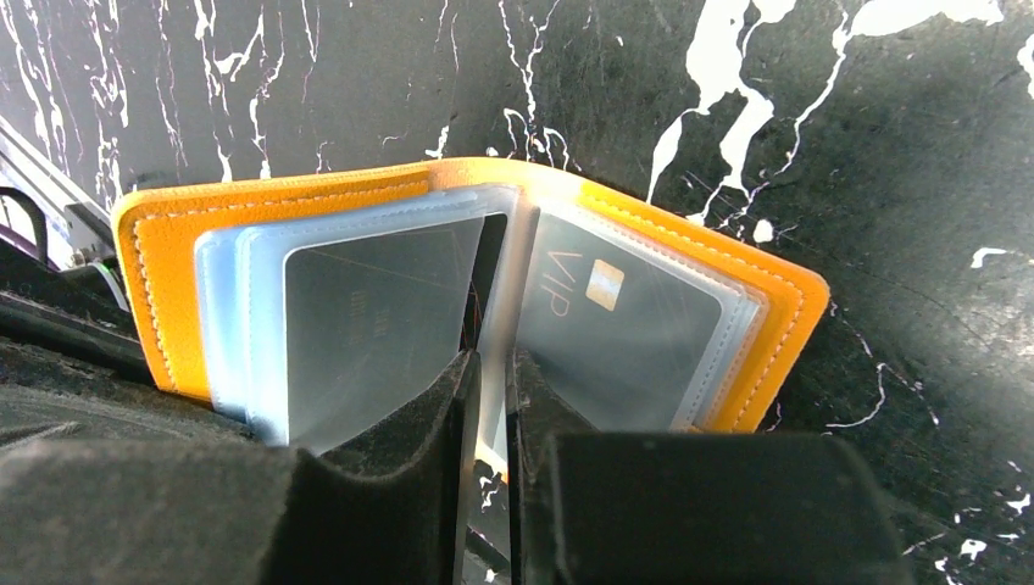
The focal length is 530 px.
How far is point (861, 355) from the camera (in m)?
0.104
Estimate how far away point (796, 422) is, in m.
0.115
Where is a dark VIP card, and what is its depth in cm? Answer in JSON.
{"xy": [618, 322], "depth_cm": 12.5}
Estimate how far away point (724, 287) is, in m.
0.106
